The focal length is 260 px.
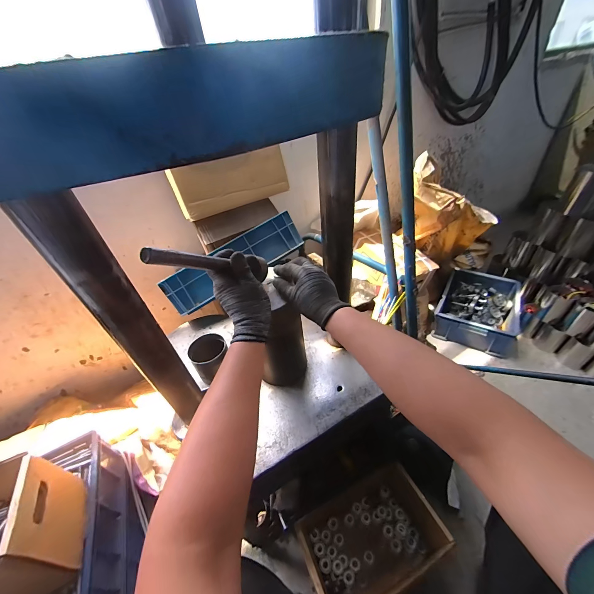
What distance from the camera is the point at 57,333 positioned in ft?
2.853

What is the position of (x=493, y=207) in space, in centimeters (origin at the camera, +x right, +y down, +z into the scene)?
(134.4, -61.6, 179.6)

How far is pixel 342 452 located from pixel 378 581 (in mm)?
282

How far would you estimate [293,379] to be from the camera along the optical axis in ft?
2.069

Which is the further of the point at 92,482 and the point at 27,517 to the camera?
the point at 92,482

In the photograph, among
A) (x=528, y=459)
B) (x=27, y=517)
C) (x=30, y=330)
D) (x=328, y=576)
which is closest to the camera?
(x=528, y=459)

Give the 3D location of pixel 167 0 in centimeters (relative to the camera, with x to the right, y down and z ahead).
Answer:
(-12.3, -28.2, 24.9)

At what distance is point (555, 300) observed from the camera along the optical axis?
3.281 feet

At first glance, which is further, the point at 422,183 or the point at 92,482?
the point at 422,183

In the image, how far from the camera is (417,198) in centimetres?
103.9

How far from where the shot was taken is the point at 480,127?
1345 millimetres

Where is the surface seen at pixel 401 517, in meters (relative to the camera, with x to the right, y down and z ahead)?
(0.285, 0.604, 0.718)

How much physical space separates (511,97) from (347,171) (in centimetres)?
144.6

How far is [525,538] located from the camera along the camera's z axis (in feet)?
0.741

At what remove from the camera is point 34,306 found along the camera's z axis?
2.607ft

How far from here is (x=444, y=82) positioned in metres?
1.107

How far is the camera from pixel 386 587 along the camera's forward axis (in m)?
0.621

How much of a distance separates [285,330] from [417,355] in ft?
0.911

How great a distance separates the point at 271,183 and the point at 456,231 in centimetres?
80.2

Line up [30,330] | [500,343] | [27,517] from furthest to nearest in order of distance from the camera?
[500,343], [30,330], [27,517]

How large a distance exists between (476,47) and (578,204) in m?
0.688

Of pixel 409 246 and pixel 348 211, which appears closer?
pixel 348 211

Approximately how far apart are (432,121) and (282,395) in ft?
4.365
